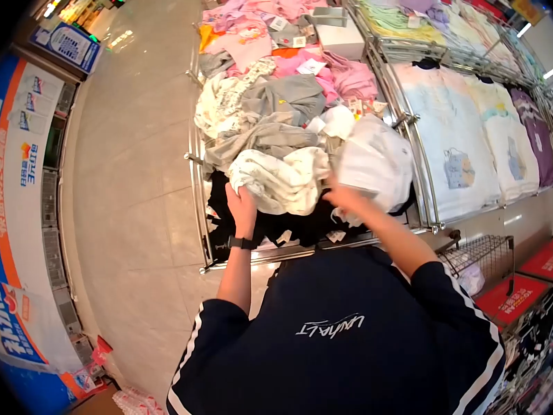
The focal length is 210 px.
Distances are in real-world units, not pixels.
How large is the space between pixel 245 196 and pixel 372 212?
29.7 cm

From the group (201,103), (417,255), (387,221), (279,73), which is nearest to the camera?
(417,255)

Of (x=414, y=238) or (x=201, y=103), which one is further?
(x=201, y=103)

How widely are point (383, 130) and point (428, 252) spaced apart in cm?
34.2

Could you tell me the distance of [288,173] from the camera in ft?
1.908

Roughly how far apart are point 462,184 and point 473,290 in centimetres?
68.4

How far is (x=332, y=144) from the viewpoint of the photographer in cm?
64.4

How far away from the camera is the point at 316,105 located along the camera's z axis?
0.593 m

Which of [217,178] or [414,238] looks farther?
[217,178]

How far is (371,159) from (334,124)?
283 mm

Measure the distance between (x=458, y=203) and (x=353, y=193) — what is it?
539mm

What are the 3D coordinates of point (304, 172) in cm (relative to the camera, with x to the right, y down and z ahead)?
(7.8, -9.9, 59.2)

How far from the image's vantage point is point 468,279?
78.5 cm

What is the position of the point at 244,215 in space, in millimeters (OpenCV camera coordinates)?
(-74, 18, 488)

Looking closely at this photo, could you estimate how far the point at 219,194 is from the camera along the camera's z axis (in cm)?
72.5

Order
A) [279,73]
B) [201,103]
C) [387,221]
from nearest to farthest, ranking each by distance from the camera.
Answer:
[387,221] < [279,73] < [201,103]

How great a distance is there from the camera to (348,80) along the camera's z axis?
0.648 metres

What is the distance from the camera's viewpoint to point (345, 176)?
0.409 m

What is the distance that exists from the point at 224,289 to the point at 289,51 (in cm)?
88.2

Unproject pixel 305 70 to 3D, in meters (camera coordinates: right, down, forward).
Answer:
(0.094, -0.489, 0.640)

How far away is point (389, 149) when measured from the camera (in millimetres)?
477

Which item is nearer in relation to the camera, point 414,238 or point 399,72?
point 414,238

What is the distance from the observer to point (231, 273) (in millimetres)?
448
